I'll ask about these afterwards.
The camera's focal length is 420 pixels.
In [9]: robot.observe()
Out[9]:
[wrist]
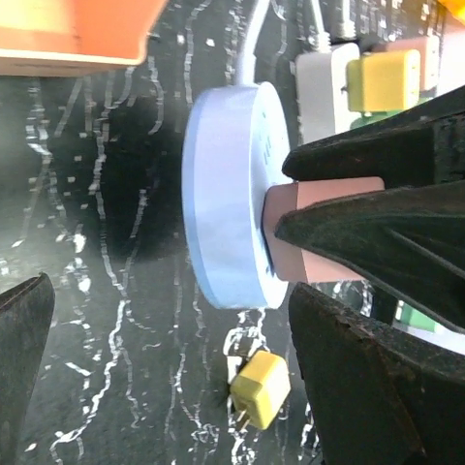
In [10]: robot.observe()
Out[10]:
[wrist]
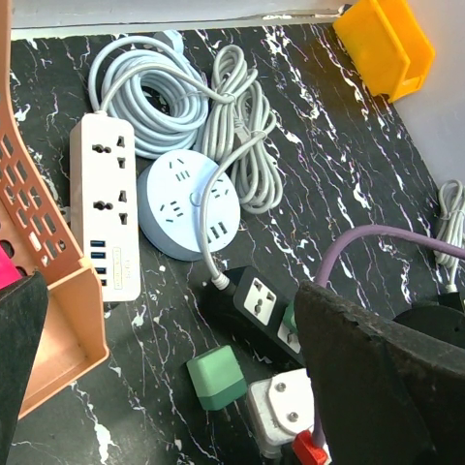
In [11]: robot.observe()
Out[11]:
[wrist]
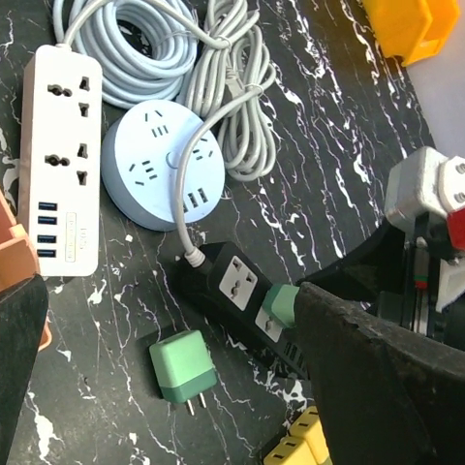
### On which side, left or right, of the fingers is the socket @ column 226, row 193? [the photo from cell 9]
Right

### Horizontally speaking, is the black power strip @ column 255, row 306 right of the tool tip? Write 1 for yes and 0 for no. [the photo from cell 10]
1

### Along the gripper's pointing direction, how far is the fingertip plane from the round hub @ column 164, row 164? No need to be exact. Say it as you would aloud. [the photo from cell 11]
Seven inches

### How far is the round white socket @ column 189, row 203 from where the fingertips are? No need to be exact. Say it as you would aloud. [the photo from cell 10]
Ten inches

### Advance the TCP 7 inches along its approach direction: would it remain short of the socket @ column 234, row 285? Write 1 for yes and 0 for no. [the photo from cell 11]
0

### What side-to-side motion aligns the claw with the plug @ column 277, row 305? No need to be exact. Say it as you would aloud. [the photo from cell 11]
Right: three inches

